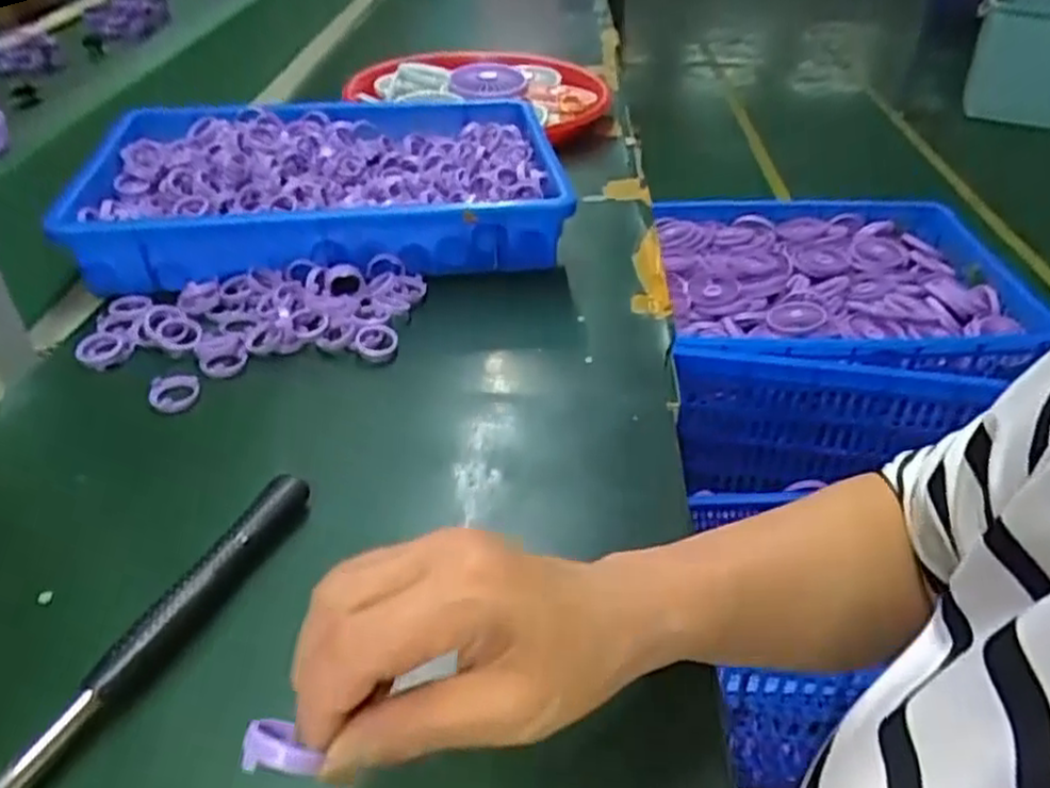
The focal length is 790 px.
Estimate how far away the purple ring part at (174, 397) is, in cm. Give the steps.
Edge pixels: (147, 394), (200, 394)
Actual size ≈ 3.1 cm
Size in pixels = 200 − 147 = 53 px
Depth = focal length × actual size ÷ size in pixels = 790 × 3.1 ÷ 53 = 46.2 cm
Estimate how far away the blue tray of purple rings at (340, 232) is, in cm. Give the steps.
Edge pixels: (41, 222), (574, 193)
Actual size ≈ 43.1 cm
Size in pixels = √((574 − 41)² + (222 − 193)²) = 534 px
Depth = focal length × actual size ÷ size in pixels = 790 × 43.1 ÷ 534 = 63.8 cm
